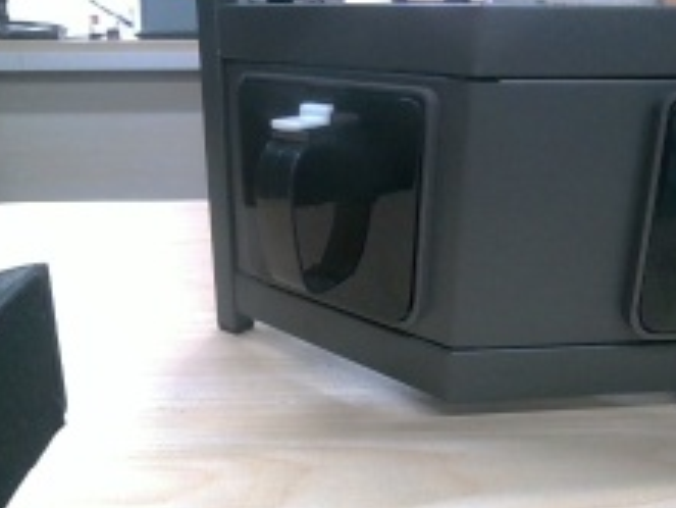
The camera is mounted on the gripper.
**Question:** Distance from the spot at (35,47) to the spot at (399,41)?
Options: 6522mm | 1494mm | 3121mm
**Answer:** 1494mm

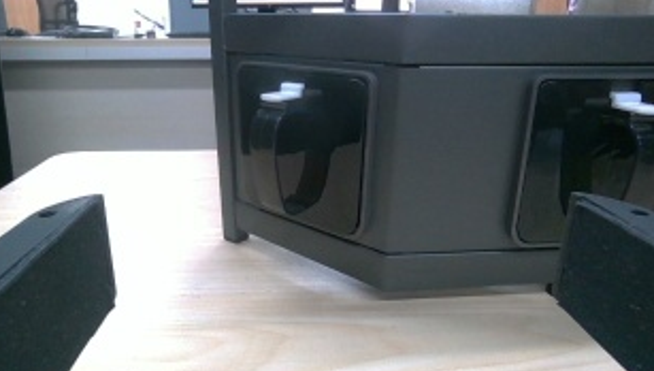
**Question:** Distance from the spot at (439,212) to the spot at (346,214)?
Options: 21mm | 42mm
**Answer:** 42mm

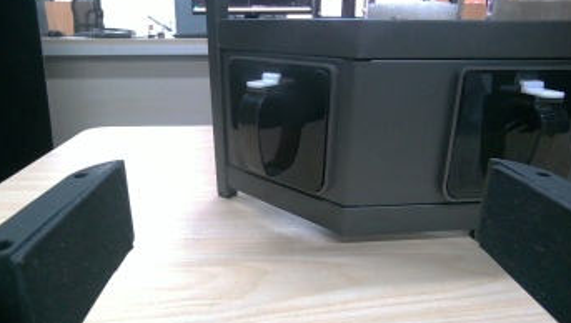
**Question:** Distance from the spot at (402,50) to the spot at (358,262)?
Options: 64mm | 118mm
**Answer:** 118mm

